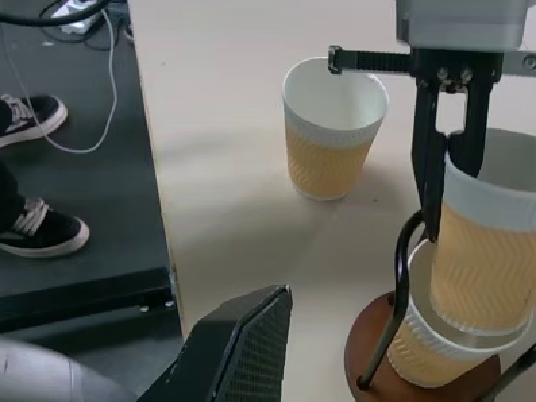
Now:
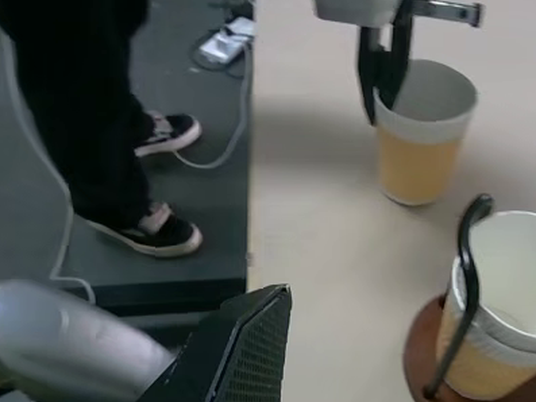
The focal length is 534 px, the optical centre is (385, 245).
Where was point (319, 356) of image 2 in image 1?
hidden
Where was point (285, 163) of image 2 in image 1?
[191, 167]
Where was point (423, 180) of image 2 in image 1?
[338, 172]
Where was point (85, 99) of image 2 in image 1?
out of view
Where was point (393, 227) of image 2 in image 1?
[313, 221]
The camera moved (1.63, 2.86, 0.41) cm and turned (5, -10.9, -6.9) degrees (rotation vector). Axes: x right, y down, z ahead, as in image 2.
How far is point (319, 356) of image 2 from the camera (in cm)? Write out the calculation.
Match in image 1: hidden, so can't triangulate
Estimated depth ≈ 32.3 cm
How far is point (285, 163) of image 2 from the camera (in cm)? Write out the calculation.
Match in image 1: (191, 167)
Lens distortion: small
Corrected for the turn = (191, 167) rotated by (-5, 10.9, 6.9) degrees = (308, 201)
Parallax in y = 201 - 163 = 38 px
Pixels from centre = 201 - 245 = -44 px
Depth = (focal length · move down - pixels from centre · move ahead) / parallax = (534 · 2.86 - (-44) · 0.41) / 38 = (1527.24 - (-18.04)) / 38 = 1545.28 / 38 = 40.7 cm
